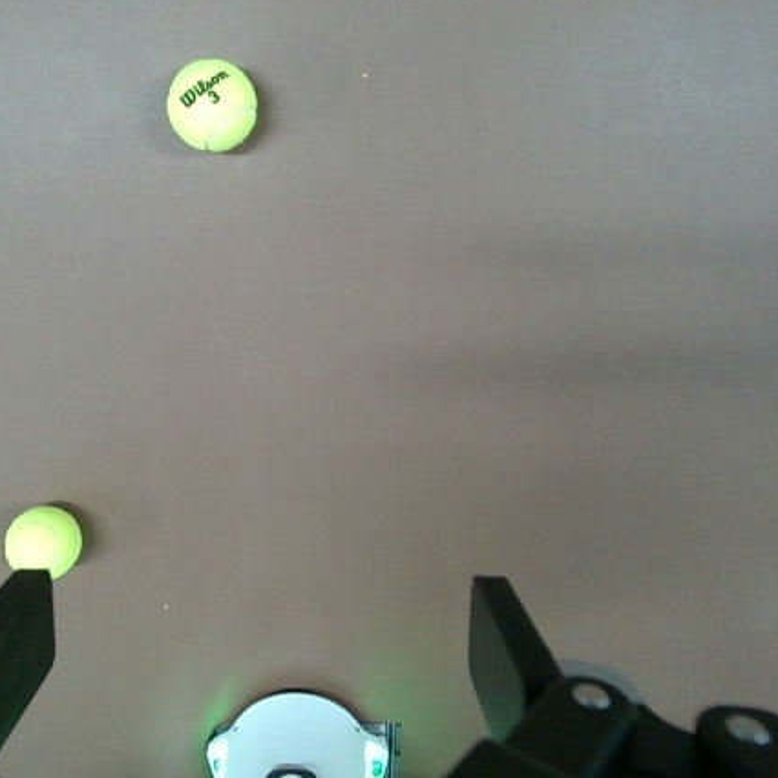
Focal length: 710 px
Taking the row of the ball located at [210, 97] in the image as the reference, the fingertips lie below it.
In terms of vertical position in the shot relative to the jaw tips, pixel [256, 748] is further down.
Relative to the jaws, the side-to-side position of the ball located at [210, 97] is 6.2 centimetres left.
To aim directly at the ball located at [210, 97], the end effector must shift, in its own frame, up.
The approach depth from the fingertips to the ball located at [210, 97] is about 37.9 centimetres.
